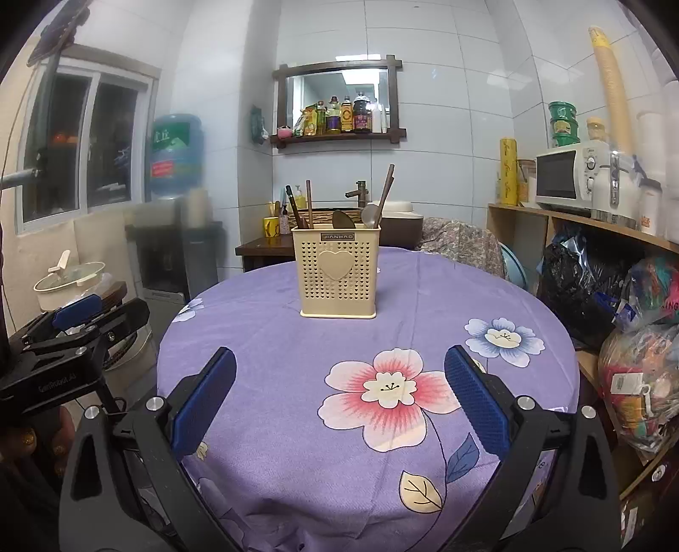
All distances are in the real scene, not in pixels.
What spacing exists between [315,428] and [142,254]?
1.219 metres

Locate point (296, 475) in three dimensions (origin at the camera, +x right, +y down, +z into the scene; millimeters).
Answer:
(-36, 166, 166)

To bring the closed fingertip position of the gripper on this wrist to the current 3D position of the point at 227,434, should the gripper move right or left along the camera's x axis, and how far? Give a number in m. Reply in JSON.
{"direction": "left", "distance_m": 0.110}

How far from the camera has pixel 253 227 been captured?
129.6 cm

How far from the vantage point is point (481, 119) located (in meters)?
1.164

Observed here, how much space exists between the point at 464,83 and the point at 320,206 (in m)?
1.183

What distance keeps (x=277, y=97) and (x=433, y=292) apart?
1473 millimetres

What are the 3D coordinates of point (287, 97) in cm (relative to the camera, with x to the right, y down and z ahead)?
(-32.2, -107.3, 130.8)

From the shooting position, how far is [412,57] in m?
1.111

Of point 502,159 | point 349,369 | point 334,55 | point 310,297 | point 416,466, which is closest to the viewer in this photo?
point 416,466

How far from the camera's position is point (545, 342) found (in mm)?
312

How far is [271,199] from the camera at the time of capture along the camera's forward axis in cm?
147.4

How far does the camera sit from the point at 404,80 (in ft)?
3.854

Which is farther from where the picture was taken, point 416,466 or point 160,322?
point 160,322

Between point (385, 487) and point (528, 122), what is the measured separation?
1.600 metres

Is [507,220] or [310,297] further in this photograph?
[507,220]

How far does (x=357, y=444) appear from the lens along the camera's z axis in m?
0.200

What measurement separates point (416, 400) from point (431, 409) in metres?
0.022

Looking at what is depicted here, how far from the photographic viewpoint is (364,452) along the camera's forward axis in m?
0.191

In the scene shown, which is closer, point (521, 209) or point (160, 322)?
point (521, 209)

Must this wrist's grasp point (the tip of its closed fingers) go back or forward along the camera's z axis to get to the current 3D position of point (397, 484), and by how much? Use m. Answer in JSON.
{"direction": "forward", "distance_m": 0.024}

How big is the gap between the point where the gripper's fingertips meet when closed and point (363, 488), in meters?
0.135

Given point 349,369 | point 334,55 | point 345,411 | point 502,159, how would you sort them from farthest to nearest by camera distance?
point 334,55 → point 502,159 → point 349,369 → point 345,411

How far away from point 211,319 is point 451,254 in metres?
0.857

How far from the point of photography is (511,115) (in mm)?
1108

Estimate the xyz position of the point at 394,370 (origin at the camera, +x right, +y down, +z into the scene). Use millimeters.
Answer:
(68, 120, 305)

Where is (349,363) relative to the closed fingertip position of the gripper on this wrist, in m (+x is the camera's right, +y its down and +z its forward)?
(0.011, 0.079, 0.193)
